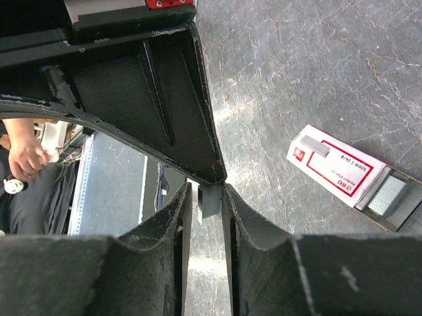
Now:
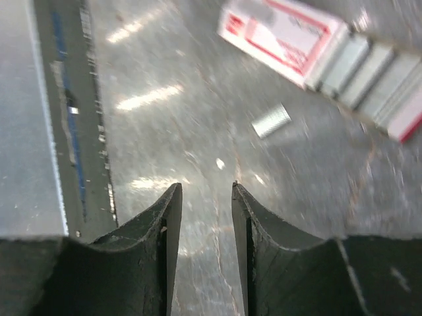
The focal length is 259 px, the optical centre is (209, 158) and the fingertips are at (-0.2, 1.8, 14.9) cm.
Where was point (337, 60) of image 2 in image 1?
[381, 192]
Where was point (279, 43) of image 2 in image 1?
[333, 172]
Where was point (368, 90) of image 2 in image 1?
[409, 219]
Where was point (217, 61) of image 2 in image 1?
[284, 176]
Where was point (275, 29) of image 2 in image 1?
[331, 162]
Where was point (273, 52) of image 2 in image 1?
[328, 178]
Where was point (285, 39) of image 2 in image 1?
[338, 170]
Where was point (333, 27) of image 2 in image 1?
[377, 168]
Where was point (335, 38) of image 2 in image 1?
[379, 175]
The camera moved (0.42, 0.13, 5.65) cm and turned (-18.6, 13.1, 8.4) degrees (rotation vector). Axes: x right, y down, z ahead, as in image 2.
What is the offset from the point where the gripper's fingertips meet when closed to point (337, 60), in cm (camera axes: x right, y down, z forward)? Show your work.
In image 1: (381, 192)
Lens distortion: small
Corrected for the turn = (381, 192) rotated by (18.6, -13.1, -8.4) degrees = (305, 89)
Disparity in x = 305 − 337 = -32 px
Pixels from centre = 305 − 209 = 96 px
Depth = (focal length × move right − pixels from centre × move ahead) / disparity = (259 × 0.42 − 96 × 5.65) / (-32) = (108.78 − 542.4) / (-32) = -433.62 / (-32) = 13.6 cm
Right of the camera = (x − centre x) × depth / focal length = (337 − 209) × 13.6 / 259 = 6.7 cm
Down from the camera = (y − centre y) × depth / focal length = (60 − 158) × 13.6 / 259 = -5.1 cm
Offset = (right, down, depth) − fingertips = (6.7, -5.1, 13.6) − (-0.2, 1.8, 14.9) = (6.9, -6.9, -1.3) cm
Is that point where the fingertips would close? no
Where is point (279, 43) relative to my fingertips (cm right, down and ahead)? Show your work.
In image 1: (333, 172)
Lens distortion: small
Corrected for the turn = (333, 172) rotated by (18.6, -13.1, -8.4) degrees = (264, 75)
Disparity in y = 75 − 43 = 32 px
Pixels from centre = 75 − 158 = -83 px
Depth = (focal length × move down − pixels from centre × move ahead) / disparity = (259 × 0.13 − (-83) × 5.65) / 32 = (33.67 − (-468.95)) / 32 = 502.62 / 32 = 15.7 cm
Right of the camera = (x − centre x) × depth / focal length = (279 − 209) × 15.7 / 259 = 4.2 cm
Down from the camera = (y − centre y) × depth / focal length = (43 − 158) × 15.7 / 259 = -7.0 cm
Offset = (right, down, depth) − fingertips = (4.2, -7.0, 15.7) − (-0.2, 1.8, 14.9) = (4.4, -8.8, 0.8) cm
Is that point where the fingertips would close? no
